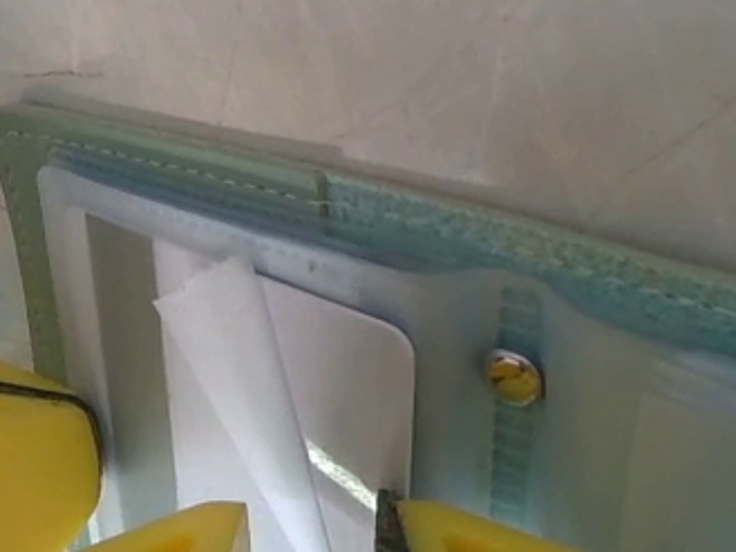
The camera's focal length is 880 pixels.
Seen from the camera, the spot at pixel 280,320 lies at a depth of 4.3 inches.
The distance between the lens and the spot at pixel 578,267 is 3.3 inches.
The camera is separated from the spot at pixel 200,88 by 3.9 inches.
